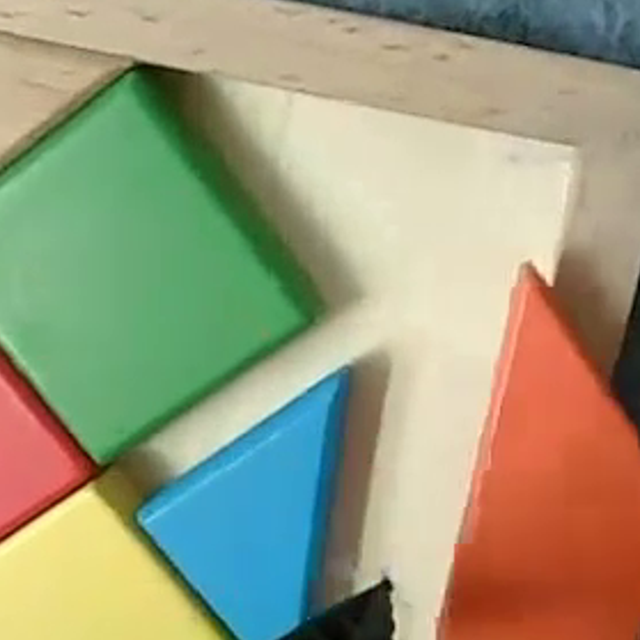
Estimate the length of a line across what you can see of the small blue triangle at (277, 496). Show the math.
True size ≈ 2.0 cm
Opposite edges: (239, 439), (323, 563)
Size in pixels = √((323 - 239)² + (563 - 439)²) = 150 px
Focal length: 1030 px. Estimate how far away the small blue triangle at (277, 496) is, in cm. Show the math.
Distance = focal length · true size / size in pixels = 1030 · 2.0 / 150 = 13.7 cm
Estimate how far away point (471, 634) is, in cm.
12.6
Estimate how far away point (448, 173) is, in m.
0.124
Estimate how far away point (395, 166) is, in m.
0.125
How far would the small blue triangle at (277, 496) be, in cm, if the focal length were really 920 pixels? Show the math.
Distance = focal length · true size / size in pixels = 920 · 2.0 / 150 = 12.3 cm
